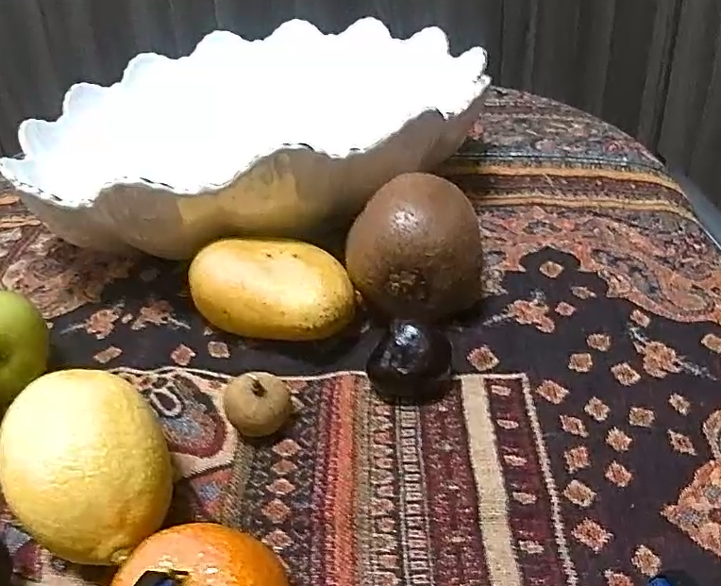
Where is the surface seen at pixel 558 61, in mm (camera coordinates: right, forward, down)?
(246, 693, -313)

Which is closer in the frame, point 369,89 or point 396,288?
point 396,288

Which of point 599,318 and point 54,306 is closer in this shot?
point 599,318

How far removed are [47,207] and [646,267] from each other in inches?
11.03

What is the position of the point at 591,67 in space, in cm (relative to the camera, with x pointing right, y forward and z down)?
(25.0, 59.3, -26.7)

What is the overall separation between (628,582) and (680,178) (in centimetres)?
41.3

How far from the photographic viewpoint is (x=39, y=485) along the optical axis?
135 millimetres

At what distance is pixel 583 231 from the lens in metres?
0.28

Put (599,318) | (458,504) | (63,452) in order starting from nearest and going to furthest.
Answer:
(63,452) < (458,504) < (599,318)

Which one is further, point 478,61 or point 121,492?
point 478,61

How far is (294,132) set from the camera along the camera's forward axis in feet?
1.32

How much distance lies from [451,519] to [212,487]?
3.05 inches

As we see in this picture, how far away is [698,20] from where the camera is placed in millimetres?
377

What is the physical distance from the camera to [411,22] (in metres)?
0.78

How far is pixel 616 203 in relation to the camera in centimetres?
30.9

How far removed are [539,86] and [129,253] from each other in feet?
2.22

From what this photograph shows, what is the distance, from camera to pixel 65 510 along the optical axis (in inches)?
5.24

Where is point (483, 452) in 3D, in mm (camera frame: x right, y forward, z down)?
(40, 180, 51)

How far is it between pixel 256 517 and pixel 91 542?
0.05 m

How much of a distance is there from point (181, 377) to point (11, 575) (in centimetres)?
10.2

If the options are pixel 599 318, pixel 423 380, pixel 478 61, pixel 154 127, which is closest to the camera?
pixel 423 380

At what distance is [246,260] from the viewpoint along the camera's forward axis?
0.23 m

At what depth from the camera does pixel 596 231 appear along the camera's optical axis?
0.932 feet
